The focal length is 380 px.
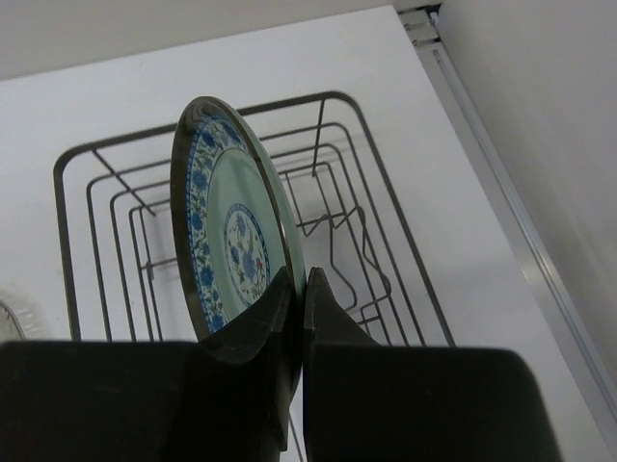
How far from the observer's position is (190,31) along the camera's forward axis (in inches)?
17.58

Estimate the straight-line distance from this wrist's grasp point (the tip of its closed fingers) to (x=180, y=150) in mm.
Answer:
111

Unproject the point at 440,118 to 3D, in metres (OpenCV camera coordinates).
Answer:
(0.150, -0.133, 0.458)

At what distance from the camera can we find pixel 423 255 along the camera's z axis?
1.320 ft

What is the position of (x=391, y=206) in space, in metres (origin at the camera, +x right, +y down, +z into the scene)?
(0.082, -0.024, 0.417)

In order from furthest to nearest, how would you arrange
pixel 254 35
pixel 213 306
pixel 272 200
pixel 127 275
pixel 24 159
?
pixel 254 35, pixel 24 159, pixel 127 275, pixel 213 306, pixel 272 200

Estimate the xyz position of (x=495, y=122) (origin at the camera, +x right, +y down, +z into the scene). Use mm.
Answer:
(227, -135, 479)

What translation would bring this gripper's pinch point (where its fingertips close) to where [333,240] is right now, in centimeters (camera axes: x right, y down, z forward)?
(2.3, -0.6, 25.1)

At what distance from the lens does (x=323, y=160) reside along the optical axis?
0.428 m

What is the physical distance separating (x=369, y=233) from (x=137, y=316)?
247 mm

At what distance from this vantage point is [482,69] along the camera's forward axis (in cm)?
48.7

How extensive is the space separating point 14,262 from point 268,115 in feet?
0.993

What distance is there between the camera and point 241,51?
467 mm

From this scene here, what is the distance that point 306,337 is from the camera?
0.083 m

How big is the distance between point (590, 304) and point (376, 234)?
0.250 m

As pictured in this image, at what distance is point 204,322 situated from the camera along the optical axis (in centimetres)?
23.2

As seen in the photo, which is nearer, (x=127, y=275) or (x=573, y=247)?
(x=127, y=275)

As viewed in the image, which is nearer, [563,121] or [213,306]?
[213,306]

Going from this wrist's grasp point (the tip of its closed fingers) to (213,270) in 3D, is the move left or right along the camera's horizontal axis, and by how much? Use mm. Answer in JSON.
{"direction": "left", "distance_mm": 55}

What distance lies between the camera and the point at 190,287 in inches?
9.33

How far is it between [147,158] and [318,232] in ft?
0.676

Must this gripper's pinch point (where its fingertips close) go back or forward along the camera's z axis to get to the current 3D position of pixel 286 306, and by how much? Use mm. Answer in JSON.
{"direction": "back", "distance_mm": 47}

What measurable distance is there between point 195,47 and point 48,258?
29.4cm

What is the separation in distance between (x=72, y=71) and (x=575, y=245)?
0.613 meters

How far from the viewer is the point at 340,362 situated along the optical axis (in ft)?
0.107

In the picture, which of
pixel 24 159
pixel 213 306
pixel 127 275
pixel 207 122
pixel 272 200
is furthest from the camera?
pixel 24 159

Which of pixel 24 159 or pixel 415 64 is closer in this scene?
pixel 24 159
